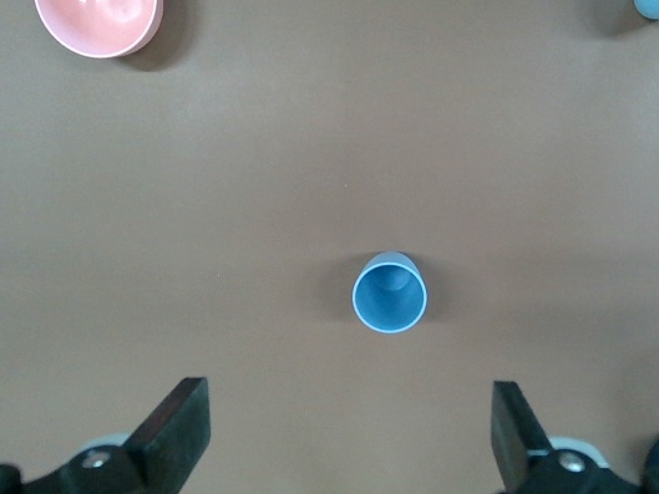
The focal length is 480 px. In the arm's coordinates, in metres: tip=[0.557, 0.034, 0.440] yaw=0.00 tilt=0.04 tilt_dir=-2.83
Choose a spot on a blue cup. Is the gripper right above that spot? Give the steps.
Blue cup: at (390, 295)
Going straight down, the gripper lands at: (388, 219)
Error right in the image ≈ 0.002 m
Error up in the image ≈ -0.092 m
Image right, in the arm's axes = (cos(yaw), sin(yaw)) = (cos(0.00), sin(0.00)) = (1.000, 0.000)
Image up, in the arm's axes = (-sin(yaw), cos(yaw)) = (0.000, 1.000)
Move = error right × image right + error up × image up = 0.002 × (1.000, 0.000) + (-0.092) × (0.000, 1.000) = (0.002, -0.092) m
Target = tip + move = (0.557, 0.034) + (0.002, -0.092) = (0.559, -0.058) m
Distance to move = √(0.002² + (-0.092)²) = 0.092 m
Lined up (within 0.02 m)? 0.092 ≥ 0.02, so no
